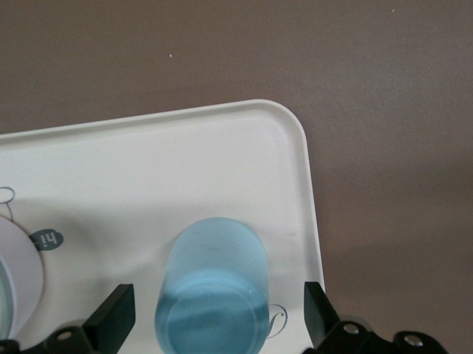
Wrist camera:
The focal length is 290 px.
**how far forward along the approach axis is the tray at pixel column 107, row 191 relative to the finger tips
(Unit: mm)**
49

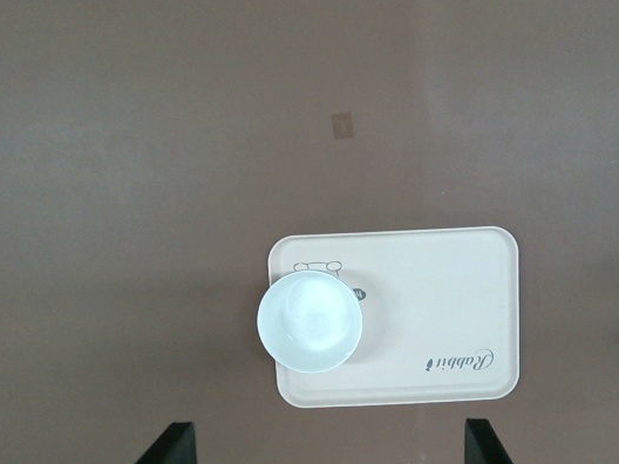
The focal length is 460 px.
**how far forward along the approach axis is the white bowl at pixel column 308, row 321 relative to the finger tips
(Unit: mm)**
387

